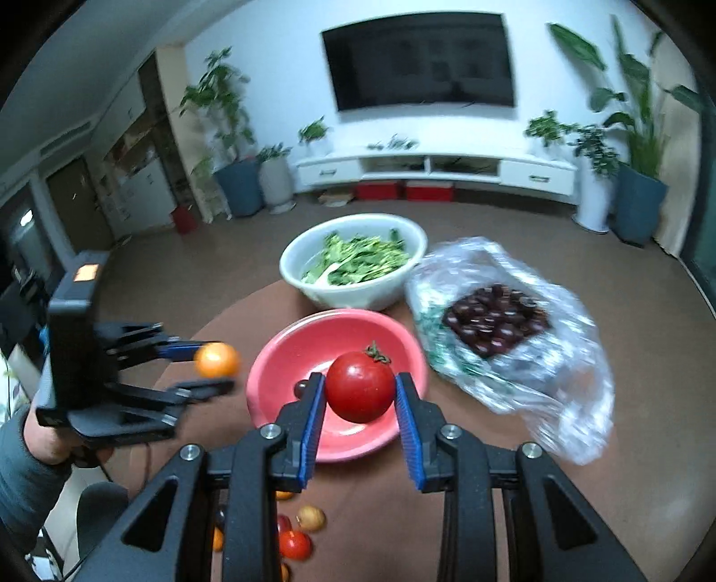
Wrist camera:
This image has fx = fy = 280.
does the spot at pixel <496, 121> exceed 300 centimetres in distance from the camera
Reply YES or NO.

NO

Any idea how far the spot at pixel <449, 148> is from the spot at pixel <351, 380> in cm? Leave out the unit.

198.3

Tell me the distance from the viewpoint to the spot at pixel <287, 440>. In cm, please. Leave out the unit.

7.6

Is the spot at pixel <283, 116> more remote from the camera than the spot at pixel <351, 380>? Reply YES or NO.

YES

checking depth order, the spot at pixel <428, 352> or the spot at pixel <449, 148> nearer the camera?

spot at pixel <428, 352>

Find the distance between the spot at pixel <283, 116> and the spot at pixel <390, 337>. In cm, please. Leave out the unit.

237.6

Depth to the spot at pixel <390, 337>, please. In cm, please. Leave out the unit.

32.0

